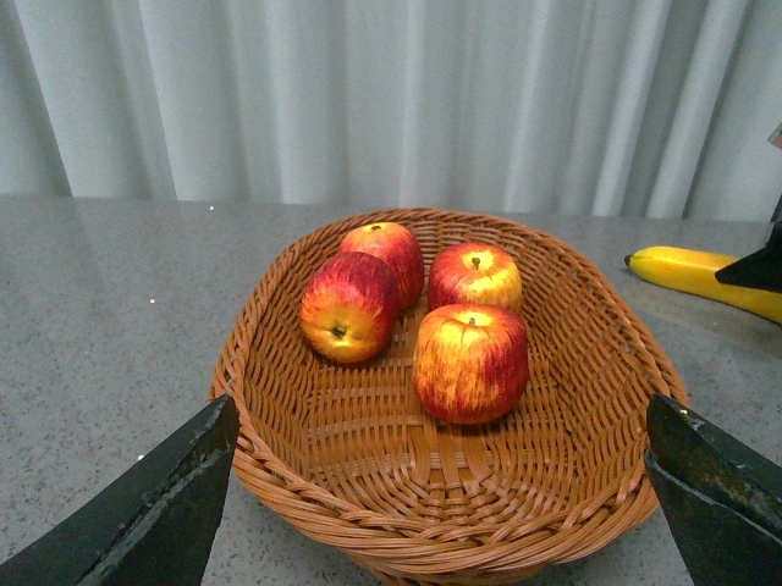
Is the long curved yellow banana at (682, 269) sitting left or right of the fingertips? Right.
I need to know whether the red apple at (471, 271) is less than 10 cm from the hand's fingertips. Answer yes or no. No.
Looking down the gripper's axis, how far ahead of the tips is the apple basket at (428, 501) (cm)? Roughly 8.4 cm.
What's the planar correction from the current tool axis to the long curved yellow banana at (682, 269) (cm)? Right by 26.7 cm, down by 13.4 cm.
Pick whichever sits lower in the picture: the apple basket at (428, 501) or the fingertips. The apple basket at (428, 501).
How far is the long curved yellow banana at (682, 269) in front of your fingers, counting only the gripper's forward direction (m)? Roughly 0.332 m.
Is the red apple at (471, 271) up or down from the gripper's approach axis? Down.
